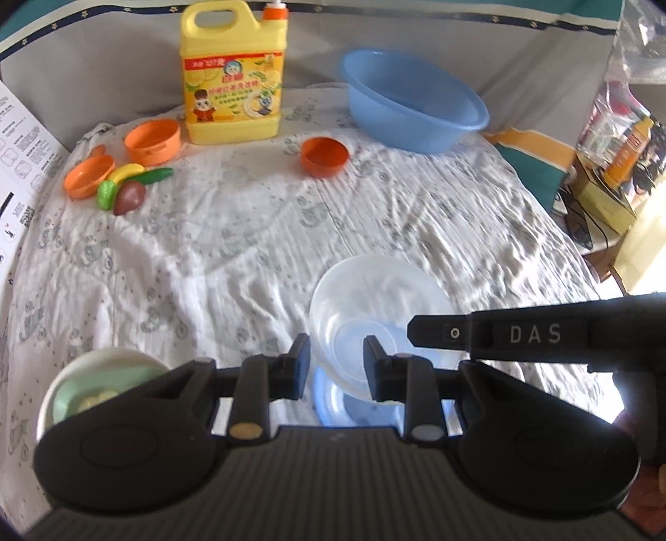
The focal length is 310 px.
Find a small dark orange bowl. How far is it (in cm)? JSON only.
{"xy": [324, 156], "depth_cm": 41.4}
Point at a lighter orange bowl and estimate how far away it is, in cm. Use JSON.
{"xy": [149, 137], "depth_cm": 40.3}
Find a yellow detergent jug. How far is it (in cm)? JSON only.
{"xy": [232, 64], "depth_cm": 33.4}
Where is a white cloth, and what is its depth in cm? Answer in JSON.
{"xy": [216, 269], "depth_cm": 29.8}
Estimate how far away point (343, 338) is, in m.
0.162
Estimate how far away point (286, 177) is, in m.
0.395
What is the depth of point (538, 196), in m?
0.544
